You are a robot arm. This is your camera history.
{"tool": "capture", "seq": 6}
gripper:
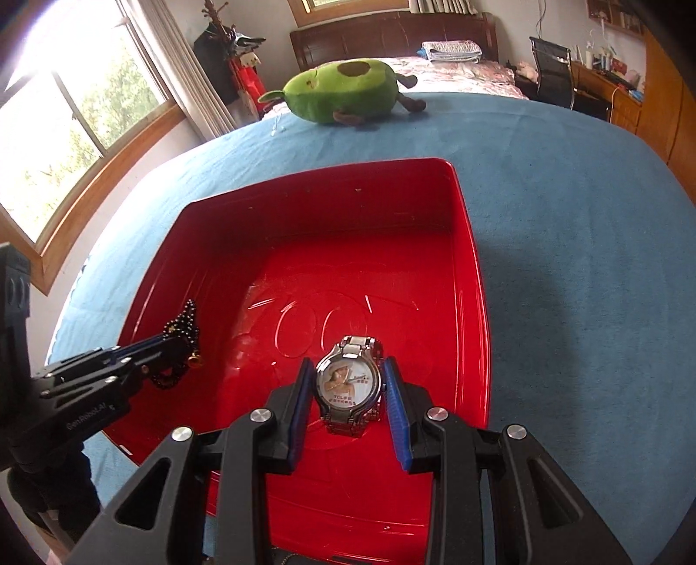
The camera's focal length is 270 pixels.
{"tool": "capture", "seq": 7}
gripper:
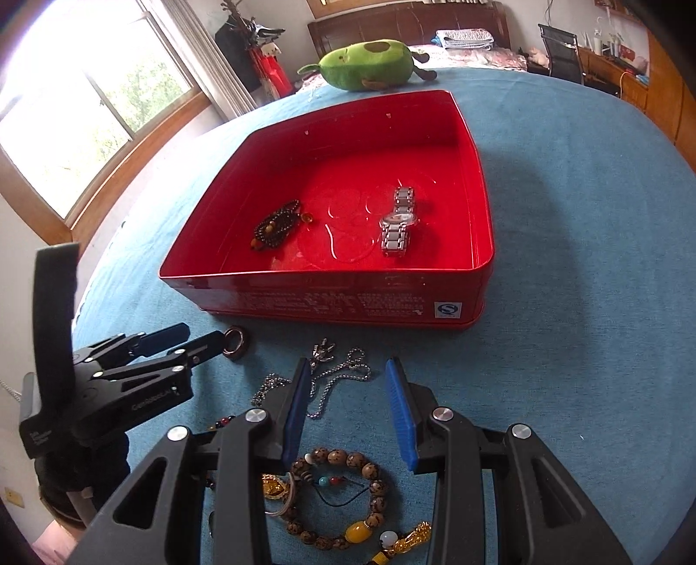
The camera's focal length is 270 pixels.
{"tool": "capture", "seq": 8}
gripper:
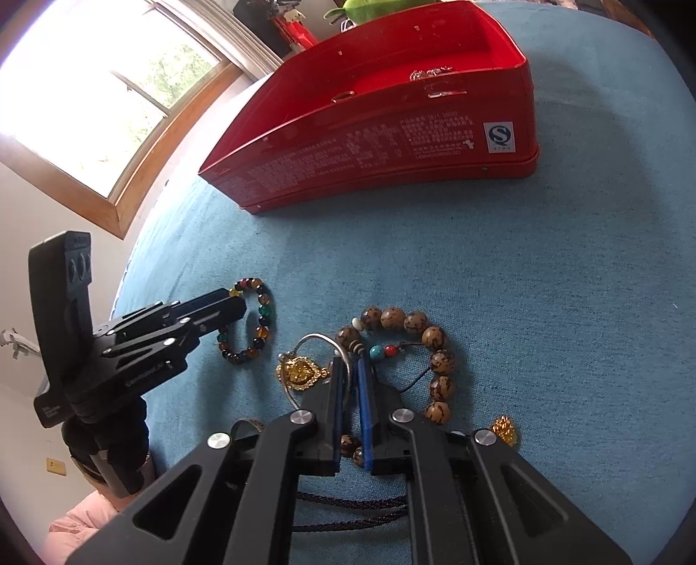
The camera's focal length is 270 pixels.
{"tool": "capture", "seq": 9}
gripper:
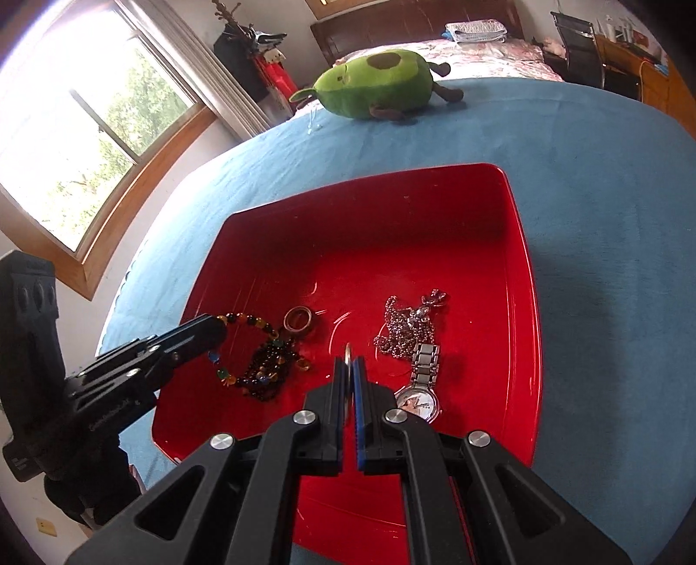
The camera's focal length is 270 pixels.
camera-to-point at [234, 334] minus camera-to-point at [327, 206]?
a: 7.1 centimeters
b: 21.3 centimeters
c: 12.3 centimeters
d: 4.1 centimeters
d
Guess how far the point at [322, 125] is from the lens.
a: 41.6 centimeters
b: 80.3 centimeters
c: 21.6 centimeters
a
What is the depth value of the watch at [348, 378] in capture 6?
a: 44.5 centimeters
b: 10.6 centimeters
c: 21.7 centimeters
b
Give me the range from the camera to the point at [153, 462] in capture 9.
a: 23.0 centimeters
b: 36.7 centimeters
a
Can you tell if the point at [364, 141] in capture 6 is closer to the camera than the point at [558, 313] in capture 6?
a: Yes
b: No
b
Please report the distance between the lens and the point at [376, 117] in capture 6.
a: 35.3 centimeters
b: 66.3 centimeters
a
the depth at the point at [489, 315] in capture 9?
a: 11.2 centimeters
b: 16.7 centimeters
b
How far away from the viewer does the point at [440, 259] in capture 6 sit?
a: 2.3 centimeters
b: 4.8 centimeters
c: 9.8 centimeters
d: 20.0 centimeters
d
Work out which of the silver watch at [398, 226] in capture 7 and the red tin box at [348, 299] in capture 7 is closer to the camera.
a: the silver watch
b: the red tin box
b
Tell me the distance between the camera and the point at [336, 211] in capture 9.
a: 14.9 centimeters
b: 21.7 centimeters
b
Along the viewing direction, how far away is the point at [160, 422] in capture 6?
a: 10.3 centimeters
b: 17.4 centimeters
b
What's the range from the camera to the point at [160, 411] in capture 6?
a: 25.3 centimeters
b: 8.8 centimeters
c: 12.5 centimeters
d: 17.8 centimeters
d
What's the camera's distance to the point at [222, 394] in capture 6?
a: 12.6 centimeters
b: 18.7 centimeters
b
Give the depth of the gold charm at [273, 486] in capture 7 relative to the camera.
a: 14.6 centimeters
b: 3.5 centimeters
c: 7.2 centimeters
a
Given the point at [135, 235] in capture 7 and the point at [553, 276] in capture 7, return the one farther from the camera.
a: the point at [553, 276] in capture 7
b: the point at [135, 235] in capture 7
b
